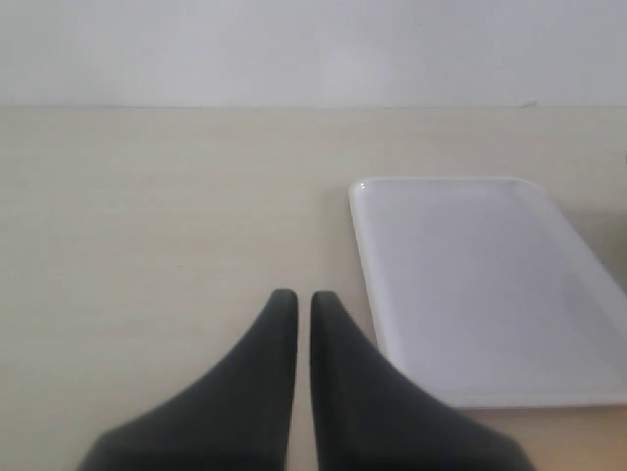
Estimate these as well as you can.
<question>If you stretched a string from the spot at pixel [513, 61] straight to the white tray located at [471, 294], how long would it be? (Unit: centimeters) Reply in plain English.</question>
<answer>Best guess: 40 centimetres.</answer>
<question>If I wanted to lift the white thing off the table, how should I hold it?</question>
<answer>Grip it by the rim.</answer>
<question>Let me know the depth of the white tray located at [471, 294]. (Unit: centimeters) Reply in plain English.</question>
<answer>I'd say 38 centimetres.</answer>
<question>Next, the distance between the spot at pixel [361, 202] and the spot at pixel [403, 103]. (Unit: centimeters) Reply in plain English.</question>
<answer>I'd say 26 centimetres.</answer>
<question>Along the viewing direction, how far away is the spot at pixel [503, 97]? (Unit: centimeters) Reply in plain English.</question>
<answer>68 centimetres or so.</answer>
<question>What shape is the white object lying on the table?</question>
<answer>It is a rectangle with rounded corners.</answer>
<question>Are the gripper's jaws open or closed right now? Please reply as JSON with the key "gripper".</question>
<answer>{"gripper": "closed"}</answer>
